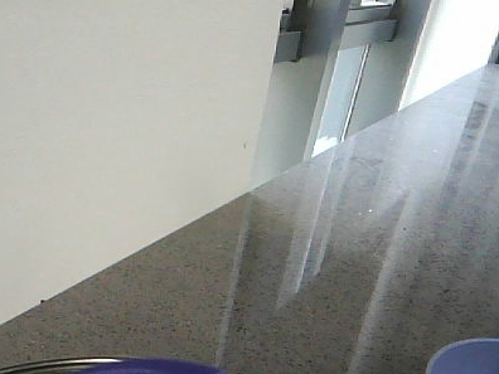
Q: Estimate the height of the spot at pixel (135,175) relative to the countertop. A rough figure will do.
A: about 78 mm
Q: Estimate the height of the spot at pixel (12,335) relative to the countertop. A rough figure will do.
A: about 0 mm
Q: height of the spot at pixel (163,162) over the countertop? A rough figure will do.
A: about 79 mm
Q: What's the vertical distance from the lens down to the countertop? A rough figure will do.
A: about 274 mm
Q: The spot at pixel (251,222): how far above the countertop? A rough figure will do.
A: about 0 mm
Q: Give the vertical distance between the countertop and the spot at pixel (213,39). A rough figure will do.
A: about 181 mm
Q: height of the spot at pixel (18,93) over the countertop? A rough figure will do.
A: about 165 mm
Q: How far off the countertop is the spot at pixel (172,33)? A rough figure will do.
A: about 190 mm
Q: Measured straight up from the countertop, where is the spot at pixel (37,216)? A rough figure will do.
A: about 76 mm
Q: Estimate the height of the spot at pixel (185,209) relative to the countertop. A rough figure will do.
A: about 16 mm
